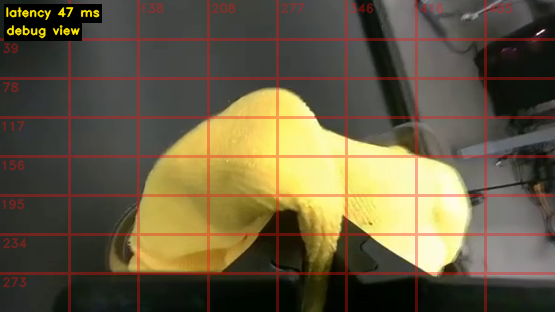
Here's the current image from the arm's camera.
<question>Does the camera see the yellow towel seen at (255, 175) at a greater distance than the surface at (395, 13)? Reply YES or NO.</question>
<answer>NO</answer>
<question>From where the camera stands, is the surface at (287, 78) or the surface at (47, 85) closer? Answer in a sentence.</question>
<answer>In the depth comparison of the surface at (287, 78) and the surface at (47, 85), the closer one is the surface at (47, 85).</answer>
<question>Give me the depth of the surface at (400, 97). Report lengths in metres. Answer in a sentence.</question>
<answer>The range from the camera to the surface at (400, 97) is 0.39 meters.</answer>
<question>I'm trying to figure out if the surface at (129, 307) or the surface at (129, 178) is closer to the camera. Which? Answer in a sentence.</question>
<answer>Checking the surface at (129, 307) against the surface at (129, 178), the one with less depth is the surface at (129, 307).</answer>
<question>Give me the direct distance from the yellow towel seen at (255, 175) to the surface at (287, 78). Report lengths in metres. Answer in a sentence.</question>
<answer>As the crow flies, the yellow towel seen at (255, 175) to the surface at (287, 78) is 0.26 meters.</answer>
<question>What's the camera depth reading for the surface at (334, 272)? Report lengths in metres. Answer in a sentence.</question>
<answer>The camera is separated from the surface at (334, 272) by 0.07 meters.</answer>
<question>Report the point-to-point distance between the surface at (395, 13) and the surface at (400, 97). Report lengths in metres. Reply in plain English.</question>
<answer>Straight-line distance, the surface at (395, 13) to the surface at (400, 97): 1.63 meters.</answer>
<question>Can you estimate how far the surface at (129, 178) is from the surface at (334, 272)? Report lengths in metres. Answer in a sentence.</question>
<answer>The direct distance between the surface at (334, 272) and the surface at (129, 178) works out to 0.22 meters.</answer>
